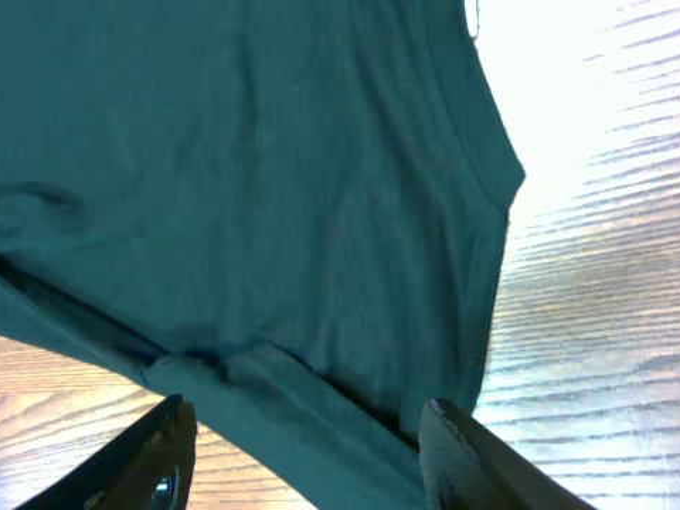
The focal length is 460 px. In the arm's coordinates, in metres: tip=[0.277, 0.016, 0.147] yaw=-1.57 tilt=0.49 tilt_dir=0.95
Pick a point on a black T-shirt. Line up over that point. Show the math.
Black T-shirt: pixel (186, 186)
Where the gripper would land: (428, 279)
Offset right in the picture: about -0.155 m
Offset up in the picture: about 0.046 m
Picture right, in the arm's axes = (cos(yaw), sin(yaw)) = (cos(-1.57), sin(-1.57)) = (0.001, -1.000)
Picture up, in the arm's axes = (-sin(yaw), cos(yaw)) = (1.000, 0.001)
Move = offset right * picture right + offset up * picture up = -0.155 * (0.001, -1.000) + 0.046 * (1.000, 0.001) = (0.046, 0.155) m
Target = tip + move = (0.277, 0.016) + (0.046, 0.155) = (0.323, 0.171) m
Distance to move = sqrt(0.046^2 + 0.155^2) = 0.162 m
Already lined up (within 0.02 m)? 0.162 >= 0.02, so no
